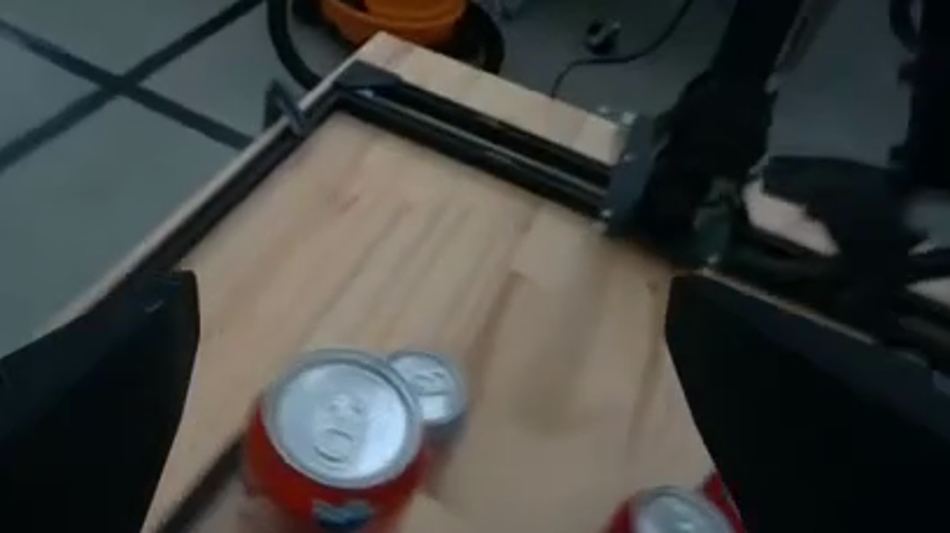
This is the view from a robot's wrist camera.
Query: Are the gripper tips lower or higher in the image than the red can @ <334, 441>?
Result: higher
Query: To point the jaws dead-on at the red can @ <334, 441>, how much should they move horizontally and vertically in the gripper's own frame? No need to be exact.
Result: 0.02 meters to the left; 0.11 meters down
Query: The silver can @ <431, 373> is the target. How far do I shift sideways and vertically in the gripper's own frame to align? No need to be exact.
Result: 0.02 meters to the right; 0.20 meters down
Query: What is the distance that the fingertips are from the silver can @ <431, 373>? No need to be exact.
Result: 0.35 meters
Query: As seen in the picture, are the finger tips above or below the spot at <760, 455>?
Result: above
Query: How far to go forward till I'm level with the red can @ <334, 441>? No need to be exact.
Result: 0.11 meters
